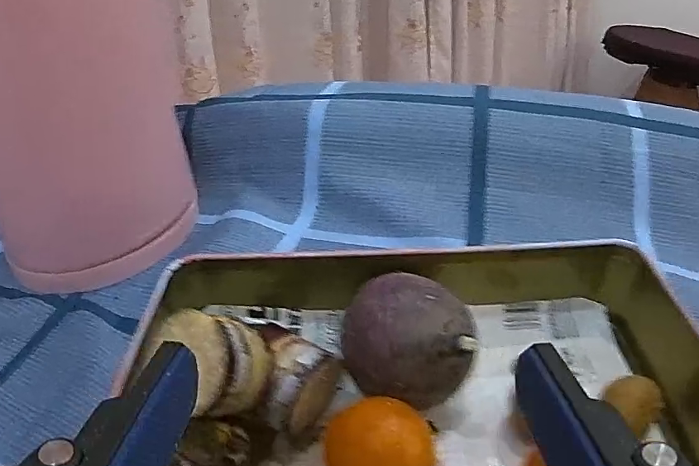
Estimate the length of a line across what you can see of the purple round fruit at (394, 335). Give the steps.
True size ≈ 4.7 cm
Edge pixels: (342, 319), (474, 360)
Size in the image = √((474 - 342)² + (360 - 319)²) = 138 px
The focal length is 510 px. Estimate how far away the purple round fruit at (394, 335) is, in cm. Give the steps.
Distance from the camera = focal length × true size / size in the image = 510 × 4.7 / 138 = 17.4 cm
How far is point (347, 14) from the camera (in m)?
1.209
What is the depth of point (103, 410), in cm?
8.1
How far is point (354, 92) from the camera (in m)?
0.341
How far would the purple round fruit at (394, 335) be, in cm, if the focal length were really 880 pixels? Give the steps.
Distance from the camera = focal length × true size / size in the image = 880 × 4.7 / 138 = 30.0 cm
